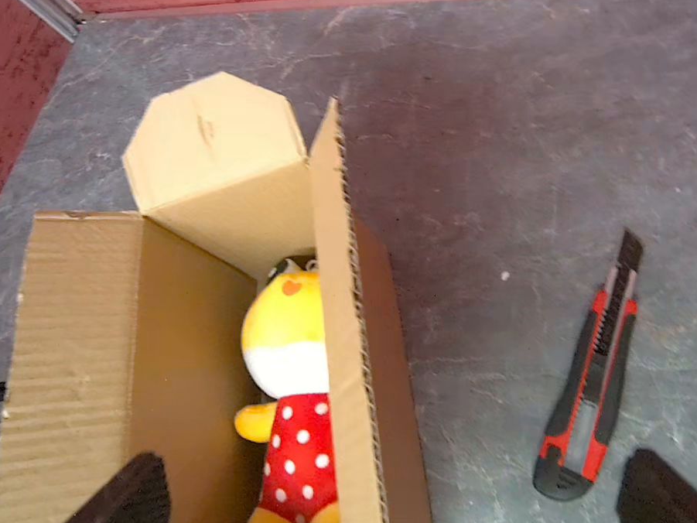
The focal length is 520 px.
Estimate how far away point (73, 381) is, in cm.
30.5
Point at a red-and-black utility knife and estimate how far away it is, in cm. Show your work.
Pixel: (582, 422)
Endpoints: (554, 499), (643, 254)
Apparent size = sqrt((643 - 554)^2 + (499 - 254)^2) = 261 px
Real size ≈ 17.7 cm
Depth = focal length * real size / apparent size = 520 * 17.7 / 261 = 35.3 cm
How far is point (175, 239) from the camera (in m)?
0.388
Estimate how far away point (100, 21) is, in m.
0.764
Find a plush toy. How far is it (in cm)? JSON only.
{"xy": [283, 347], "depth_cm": 36.9}
